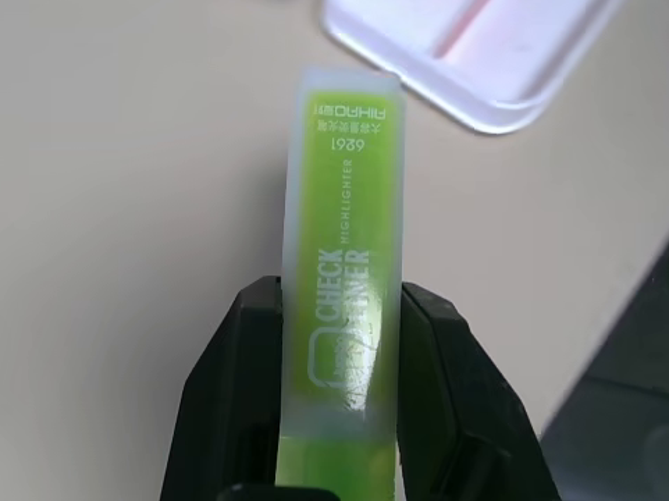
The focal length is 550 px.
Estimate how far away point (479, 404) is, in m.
0.082
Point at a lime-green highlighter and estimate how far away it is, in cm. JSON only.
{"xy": [341, 279], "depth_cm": 10.5}
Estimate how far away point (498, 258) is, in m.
0.176
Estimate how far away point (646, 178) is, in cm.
18.3
